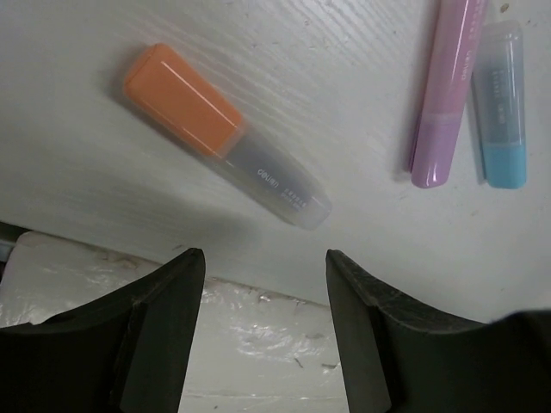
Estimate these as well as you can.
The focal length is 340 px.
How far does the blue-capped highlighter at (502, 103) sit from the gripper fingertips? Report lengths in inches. The blue-capped highlighter at (502, 103) lies roughly 6.7 inches from the fingertips.
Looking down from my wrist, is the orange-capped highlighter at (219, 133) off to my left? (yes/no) Yes.
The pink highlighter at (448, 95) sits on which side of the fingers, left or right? The lateral correction needed for the pink highlighter at (448, 95) is to the right.
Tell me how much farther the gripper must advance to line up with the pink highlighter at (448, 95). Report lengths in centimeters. The remaining forward travel before the fingers are even with the pink highlighter at (448, 95) is 7.5 centimeters.
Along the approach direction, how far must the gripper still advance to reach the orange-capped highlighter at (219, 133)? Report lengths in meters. The axial distance from the jaws to the orange-capped highlighter at (219, 133) is 0.031 meters.
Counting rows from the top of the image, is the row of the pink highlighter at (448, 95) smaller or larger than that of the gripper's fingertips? The row number is smaller for the pink highlighter at (448, 95).
